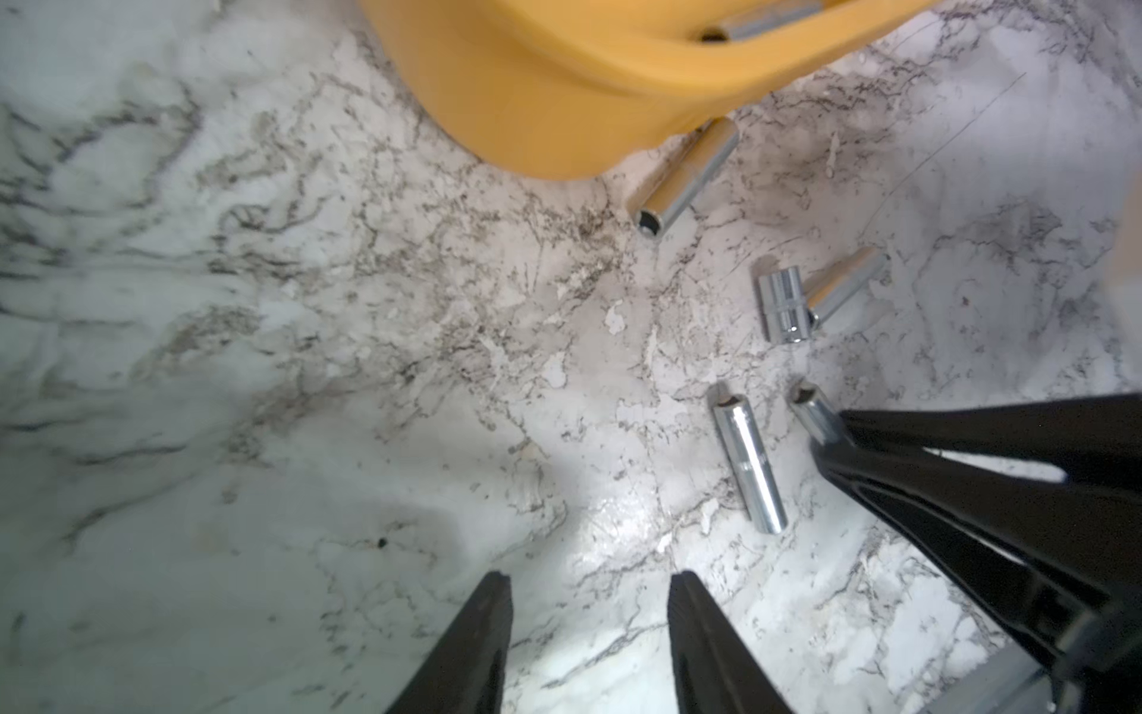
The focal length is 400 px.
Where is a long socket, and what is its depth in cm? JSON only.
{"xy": [735, 422], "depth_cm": 12.9}
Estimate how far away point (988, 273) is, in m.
0.204
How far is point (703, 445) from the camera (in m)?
0.136
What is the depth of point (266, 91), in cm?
9.1
